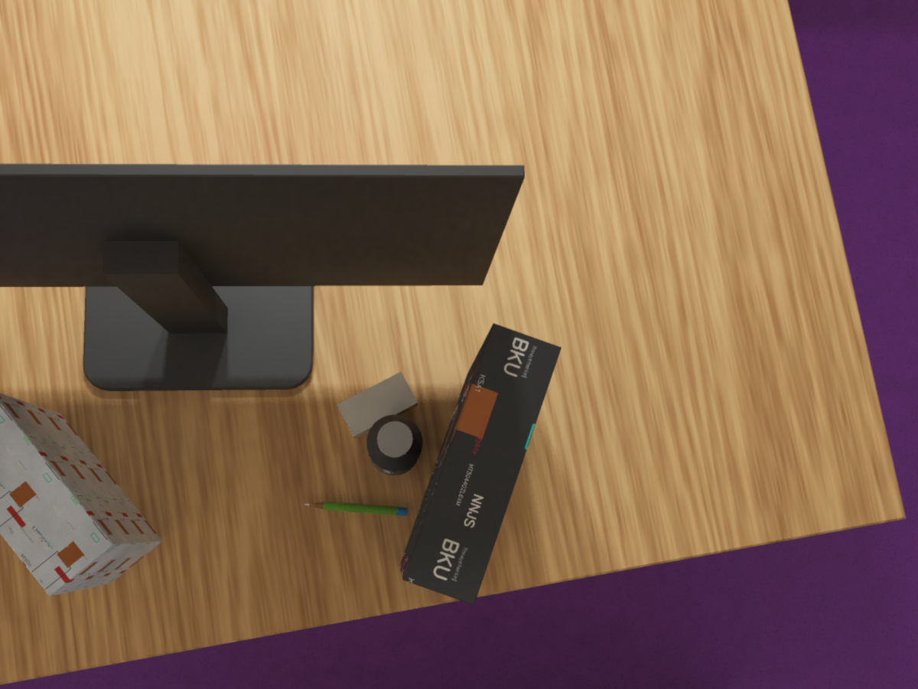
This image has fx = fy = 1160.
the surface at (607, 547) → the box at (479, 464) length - 335 millimetres.
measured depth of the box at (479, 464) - 842 millimetres.
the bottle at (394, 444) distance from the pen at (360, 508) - 149 millimetres.
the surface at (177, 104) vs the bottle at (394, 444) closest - The bottle at (394, 444).
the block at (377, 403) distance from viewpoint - 1107 millimetres.
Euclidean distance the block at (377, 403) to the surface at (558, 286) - 220 millimetres.
